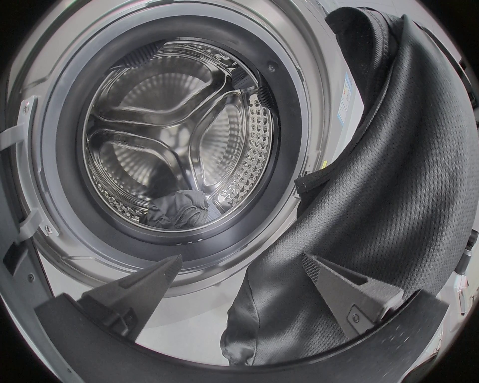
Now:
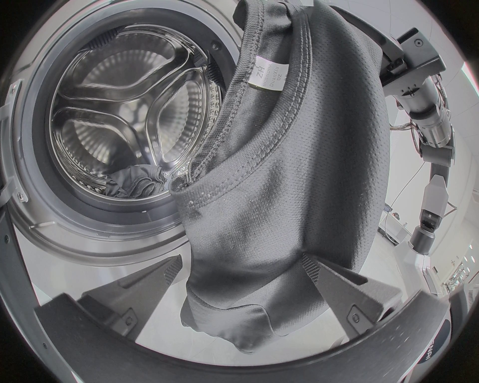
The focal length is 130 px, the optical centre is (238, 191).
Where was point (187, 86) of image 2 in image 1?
[226, 109]
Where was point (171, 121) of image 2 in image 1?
[210, 144]
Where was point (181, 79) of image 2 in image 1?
[221, 103]
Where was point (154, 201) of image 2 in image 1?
[203, 232]
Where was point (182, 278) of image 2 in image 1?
[219, 305]
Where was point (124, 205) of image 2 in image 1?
[170, 236]
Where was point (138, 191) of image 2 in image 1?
[183, 219]
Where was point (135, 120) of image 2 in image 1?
[177, 144]
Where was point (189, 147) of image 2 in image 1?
[230, 170]
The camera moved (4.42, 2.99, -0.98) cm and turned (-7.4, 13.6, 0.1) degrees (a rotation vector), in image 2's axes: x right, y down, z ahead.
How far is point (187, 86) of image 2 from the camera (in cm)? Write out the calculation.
Same point in image 1: (226, 109)
Lens distortion: too large to triangulate
Depth ≈ 33.7 cm
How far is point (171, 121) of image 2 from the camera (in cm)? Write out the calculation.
Same point in image 1: (210, 144)
Lens distortion: too large to triangulate
Depth ≈ 37.6 cm
